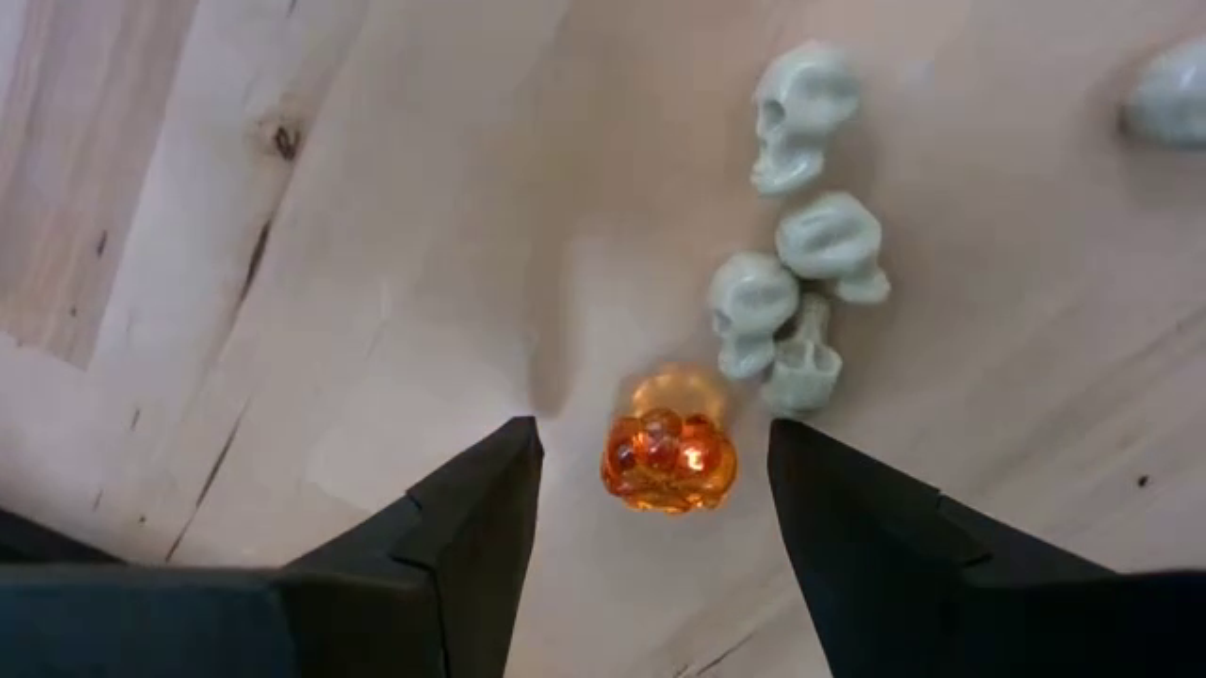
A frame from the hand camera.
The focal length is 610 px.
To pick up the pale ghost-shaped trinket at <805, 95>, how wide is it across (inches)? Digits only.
0.5

